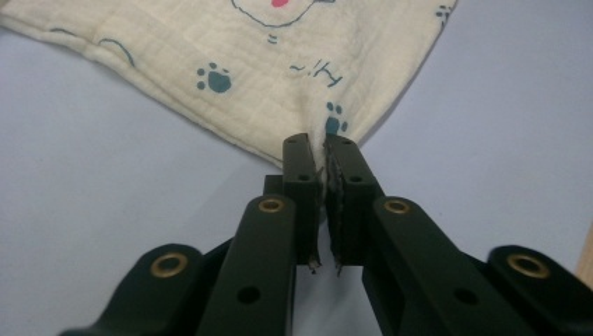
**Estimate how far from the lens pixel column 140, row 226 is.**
It's 10.2 centimetres away.

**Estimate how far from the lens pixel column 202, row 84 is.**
It's 11.5 centimetres away.

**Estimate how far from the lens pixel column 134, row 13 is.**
It's 12.5 centimetres away.

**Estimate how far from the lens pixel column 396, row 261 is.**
It's 6.0 centimetres away.

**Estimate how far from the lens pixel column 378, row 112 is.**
It's 12.3 centimetres away.

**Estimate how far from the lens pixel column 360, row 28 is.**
It's 13.9 centimetres away.

